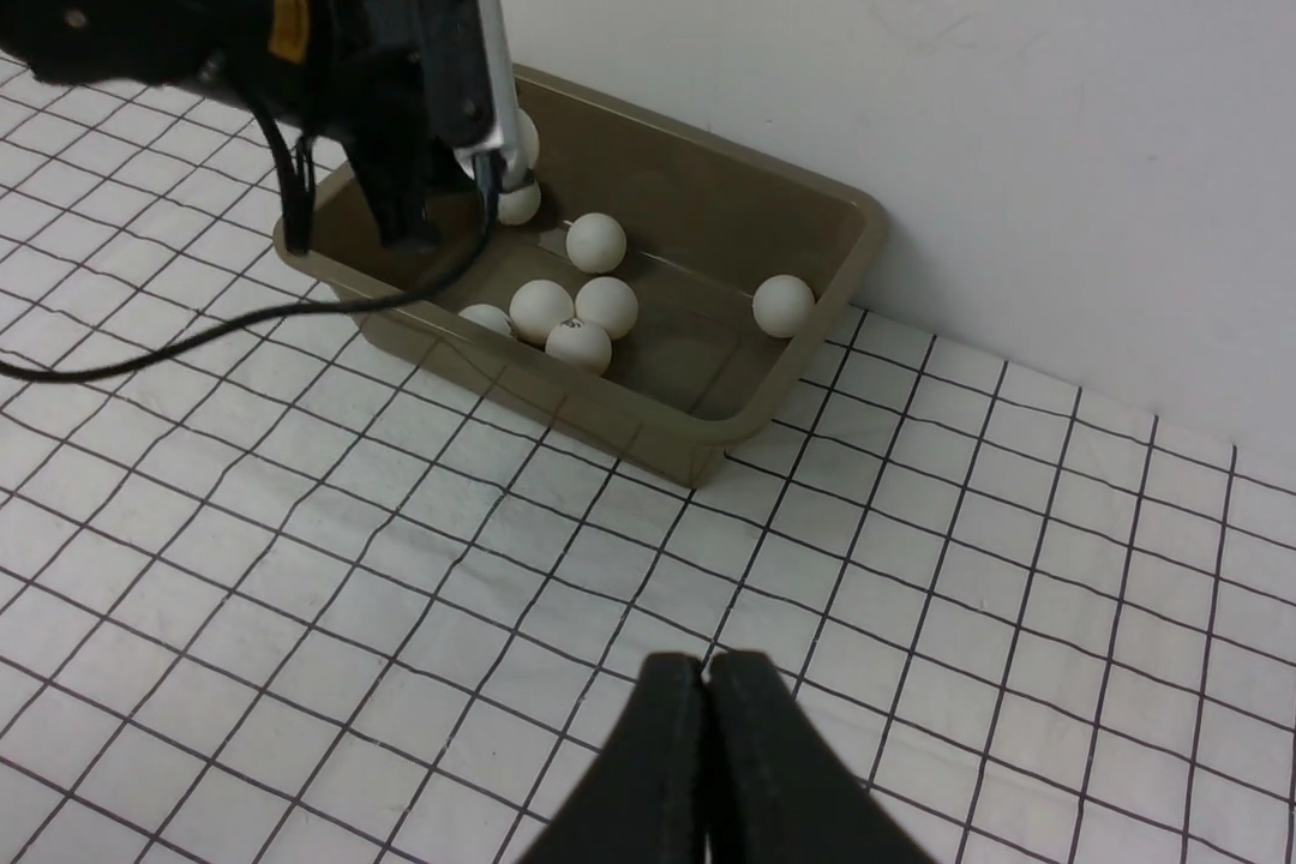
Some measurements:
<question>Before I do anything, I need to know how wide the small matte white ball at (595,235) is.
(A) 22 millimetres
(B) 12 millimetres
(C) 39 millimetres</question>
<answer>(C)</answer>
<question>Find the depth of the thin black grid at (809,433).
(A) 1392 millimetres
(B) 6206 millimetres
(C) 659 millimetres
(D) 2939 millimetres</question>
<answer>(C)</answer>
